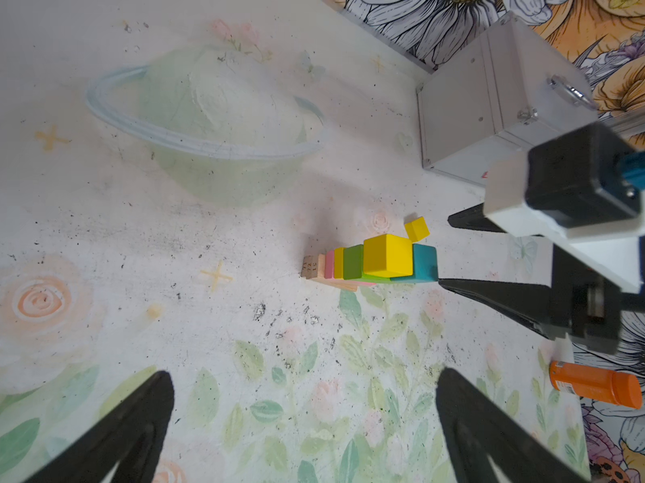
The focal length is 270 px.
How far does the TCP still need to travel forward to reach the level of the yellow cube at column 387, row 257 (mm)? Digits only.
129
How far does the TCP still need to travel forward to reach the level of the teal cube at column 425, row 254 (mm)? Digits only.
147
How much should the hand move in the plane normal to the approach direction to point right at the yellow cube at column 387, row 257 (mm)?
right by 69, down by 29
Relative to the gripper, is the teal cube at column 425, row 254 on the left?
no
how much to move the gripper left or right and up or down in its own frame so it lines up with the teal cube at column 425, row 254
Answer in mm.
right by 110, down by 38
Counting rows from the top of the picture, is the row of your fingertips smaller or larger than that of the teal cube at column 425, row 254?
larger
